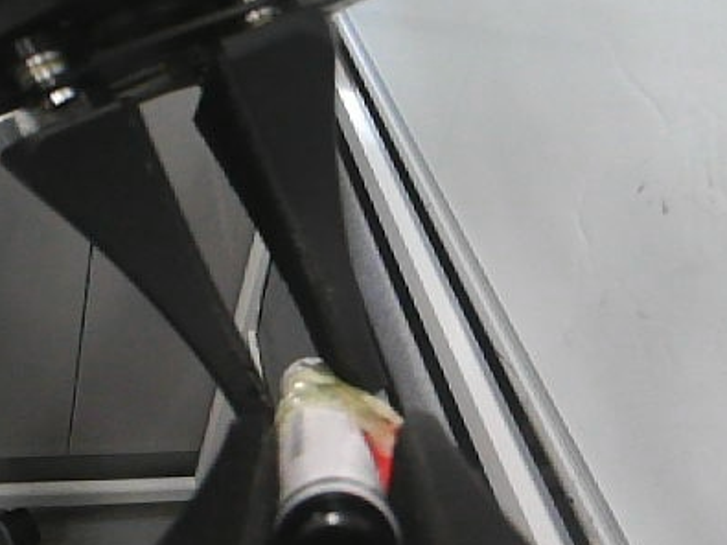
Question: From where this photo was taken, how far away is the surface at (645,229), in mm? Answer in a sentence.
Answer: The camera is separated from the surface at (645,229) by 377 mm.

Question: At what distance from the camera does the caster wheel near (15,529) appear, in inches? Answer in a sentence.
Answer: From where the picture was taken, the caster wheel near (15,529) is about 48.6 in away.

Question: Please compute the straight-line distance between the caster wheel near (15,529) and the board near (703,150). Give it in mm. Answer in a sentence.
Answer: A string stretched from the caster wheel near (15,529) to the board near (703,150) would measure 1142 mm.

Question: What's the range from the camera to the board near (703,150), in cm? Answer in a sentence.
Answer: The distance from the camera to the board near (703,150) is 34.6 cm.

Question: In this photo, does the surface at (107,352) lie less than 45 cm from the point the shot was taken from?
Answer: No

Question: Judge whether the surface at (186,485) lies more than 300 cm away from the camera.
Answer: No

